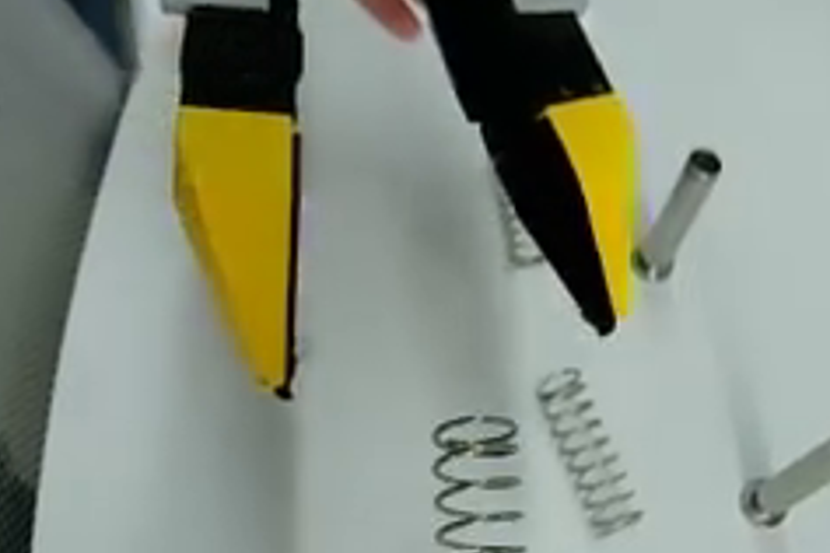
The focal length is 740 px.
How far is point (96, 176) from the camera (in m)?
0.28
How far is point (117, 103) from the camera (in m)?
0.29
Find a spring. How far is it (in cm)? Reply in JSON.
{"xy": [576, 421], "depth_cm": 22.9}
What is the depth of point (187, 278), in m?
0.24
